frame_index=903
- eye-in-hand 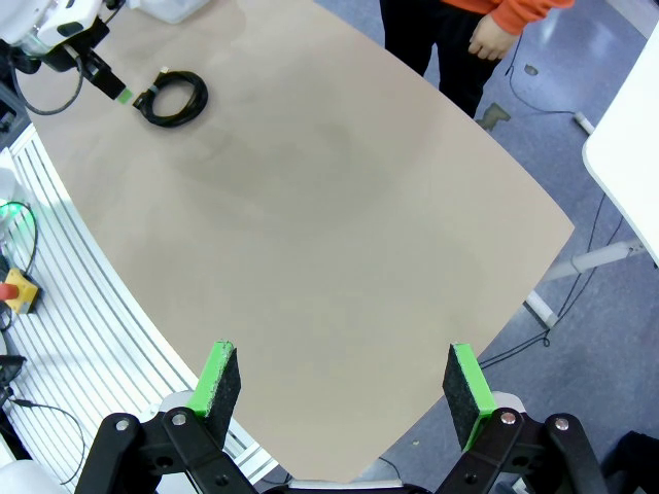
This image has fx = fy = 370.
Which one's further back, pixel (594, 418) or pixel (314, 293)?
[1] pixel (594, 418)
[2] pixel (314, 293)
1
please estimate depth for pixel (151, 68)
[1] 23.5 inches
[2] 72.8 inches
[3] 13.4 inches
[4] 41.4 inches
1
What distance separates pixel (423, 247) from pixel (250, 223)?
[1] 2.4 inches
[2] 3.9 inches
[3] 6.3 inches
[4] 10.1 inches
4
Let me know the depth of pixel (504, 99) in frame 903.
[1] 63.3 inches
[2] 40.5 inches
1
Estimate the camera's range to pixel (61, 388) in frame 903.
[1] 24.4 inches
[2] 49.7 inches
1
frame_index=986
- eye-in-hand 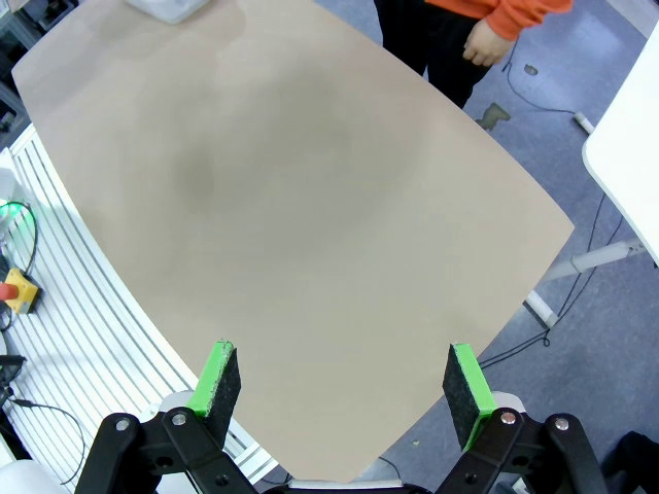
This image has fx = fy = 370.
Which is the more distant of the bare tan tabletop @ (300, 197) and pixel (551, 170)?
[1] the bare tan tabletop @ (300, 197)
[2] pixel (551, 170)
2
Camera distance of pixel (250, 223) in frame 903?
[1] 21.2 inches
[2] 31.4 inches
1
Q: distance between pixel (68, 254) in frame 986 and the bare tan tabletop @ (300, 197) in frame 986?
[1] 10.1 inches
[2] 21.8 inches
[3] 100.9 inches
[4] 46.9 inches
2
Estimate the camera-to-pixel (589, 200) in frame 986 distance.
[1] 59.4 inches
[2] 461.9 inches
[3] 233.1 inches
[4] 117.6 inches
1
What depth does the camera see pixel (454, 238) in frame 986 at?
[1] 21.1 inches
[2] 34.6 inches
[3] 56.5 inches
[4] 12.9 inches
1
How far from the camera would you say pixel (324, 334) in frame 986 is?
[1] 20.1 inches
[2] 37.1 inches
1
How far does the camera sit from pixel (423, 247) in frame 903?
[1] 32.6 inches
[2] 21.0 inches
2
